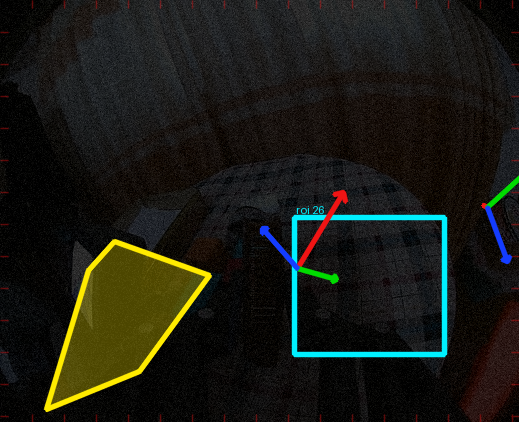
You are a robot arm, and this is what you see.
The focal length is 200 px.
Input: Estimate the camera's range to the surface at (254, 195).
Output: 0.378 metres
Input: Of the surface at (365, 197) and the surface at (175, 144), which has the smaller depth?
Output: The surface at (365, 197)
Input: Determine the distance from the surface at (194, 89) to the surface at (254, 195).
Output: 0.370 metres
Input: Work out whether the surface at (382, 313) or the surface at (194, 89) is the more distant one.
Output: The surface at (194, 89)
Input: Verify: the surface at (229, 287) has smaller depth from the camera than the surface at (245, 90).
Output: Yep
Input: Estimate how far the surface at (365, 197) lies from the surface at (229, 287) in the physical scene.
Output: 0.251 metres
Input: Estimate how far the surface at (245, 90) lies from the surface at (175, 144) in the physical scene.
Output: 0.279 metres
